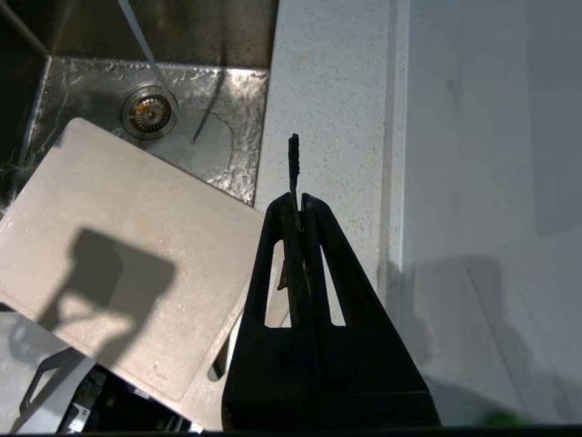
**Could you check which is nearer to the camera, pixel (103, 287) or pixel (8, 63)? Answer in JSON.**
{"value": "pixel (103, 287)"}

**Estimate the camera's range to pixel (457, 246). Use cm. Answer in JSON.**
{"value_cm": 33.1}

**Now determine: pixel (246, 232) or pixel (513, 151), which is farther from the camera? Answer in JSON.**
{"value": "pixel (246, 232)"}

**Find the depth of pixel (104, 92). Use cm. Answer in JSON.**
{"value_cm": 80.8}

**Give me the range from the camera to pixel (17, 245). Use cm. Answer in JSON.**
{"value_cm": 47.6}

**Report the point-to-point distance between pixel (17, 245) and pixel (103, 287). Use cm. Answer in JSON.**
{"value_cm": 12.5}

